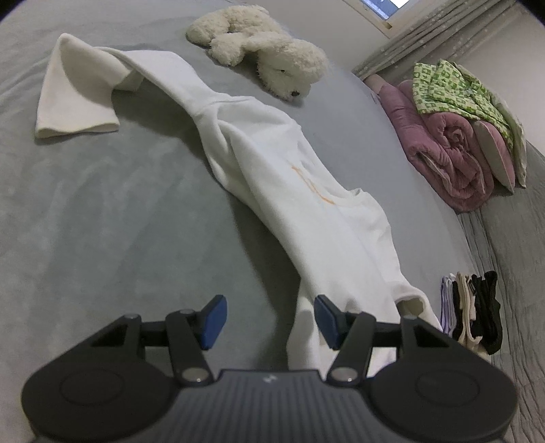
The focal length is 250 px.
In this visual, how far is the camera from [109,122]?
173 millimetres

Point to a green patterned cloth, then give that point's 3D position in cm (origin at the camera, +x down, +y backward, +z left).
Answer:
(454, 93), at (-58.2, -68.6, -73.6)

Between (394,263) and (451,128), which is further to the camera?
(451,128)

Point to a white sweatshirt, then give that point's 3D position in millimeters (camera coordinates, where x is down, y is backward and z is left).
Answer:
[273, 164], at (-62, -201, -2)

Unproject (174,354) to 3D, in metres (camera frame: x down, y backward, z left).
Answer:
(0.035, -0.069, 0.029)

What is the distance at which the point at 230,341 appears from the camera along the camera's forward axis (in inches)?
6.44

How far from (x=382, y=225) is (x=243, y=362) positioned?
0.903 ft

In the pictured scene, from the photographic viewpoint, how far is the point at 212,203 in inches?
8.16

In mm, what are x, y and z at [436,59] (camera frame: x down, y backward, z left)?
(-1551, -1412, -1433)

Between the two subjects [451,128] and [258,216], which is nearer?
[258,216]

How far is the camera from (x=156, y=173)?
0.19 metres

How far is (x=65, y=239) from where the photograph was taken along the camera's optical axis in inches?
4.89

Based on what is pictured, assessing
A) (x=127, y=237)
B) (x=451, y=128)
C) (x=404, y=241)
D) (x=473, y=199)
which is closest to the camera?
(x=127, y=237)

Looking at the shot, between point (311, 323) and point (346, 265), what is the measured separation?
0.177ft

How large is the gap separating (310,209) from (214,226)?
0.253 ft

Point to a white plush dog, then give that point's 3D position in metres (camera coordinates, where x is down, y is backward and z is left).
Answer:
(262, 55), at (-0.306, -0.340, 0.012)

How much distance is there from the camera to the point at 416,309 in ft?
0.80

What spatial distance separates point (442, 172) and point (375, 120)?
32.8 cm

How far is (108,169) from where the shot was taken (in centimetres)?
16.2

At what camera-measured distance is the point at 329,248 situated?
18.7 cm
